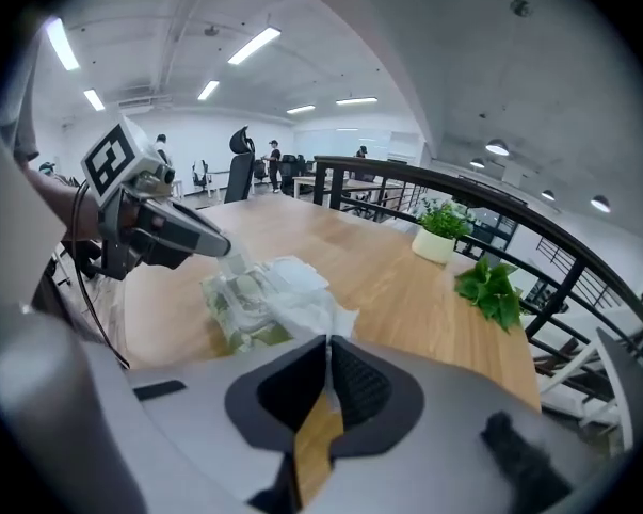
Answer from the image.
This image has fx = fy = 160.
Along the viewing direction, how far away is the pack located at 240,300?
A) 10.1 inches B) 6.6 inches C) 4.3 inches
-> B
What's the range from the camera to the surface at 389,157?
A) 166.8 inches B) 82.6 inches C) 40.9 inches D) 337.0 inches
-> A
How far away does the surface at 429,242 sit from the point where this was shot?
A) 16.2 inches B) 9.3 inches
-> A
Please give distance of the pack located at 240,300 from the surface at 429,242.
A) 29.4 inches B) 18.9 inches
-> B
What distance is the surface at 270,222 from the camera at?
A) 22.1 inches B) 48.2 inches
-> A
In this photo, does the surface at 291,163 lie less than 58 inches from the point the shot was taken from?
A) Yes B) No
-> B
